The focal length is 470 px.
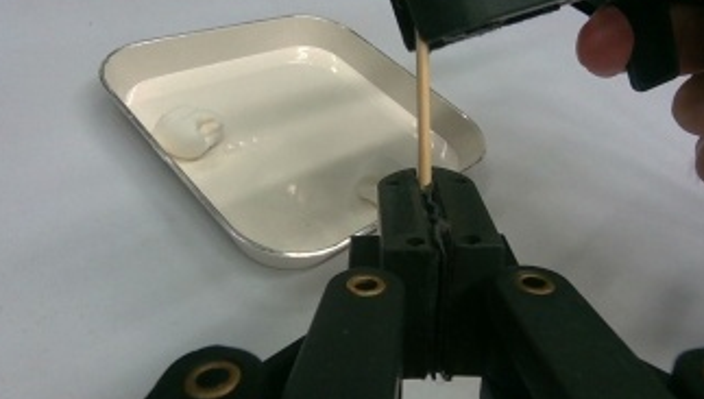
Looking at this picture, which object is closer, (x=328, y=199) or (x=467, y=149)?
(x=328, y=199)

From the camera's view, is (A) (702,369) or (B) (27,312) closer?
(A) (702,369)

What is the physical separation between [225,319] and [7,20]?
0.21 meters

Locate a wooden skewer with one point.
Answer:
(421,110)

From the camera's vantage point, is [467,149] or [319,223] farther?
[467,149]

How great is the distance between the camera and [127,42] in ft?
0.88

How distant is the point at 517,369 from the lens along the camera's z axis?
64 millimetres

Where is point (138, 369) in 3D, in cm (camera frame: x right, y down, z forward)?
(-6.7, 5.3, 15.2)

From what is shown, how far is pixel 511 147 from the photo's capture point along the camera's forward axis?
28.2 cm

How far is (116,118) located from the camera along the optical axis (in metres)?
0.23

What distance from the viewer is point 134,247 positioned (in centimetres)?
18.1

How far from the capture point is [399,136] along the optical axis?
0.861ft

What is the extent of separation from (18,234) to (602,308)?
0.789 feet

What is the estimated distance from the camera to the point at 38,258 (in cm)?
17.0

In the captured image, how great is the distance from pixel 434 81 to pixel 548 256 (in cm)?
14.5

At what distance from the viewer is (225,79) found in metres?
0.26

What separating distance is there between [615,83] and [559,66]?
0.05m

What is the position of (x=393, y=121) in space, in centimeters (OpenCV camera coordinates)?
(2.4, -4.5, 27.1)

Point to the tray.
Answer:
(275, 249)
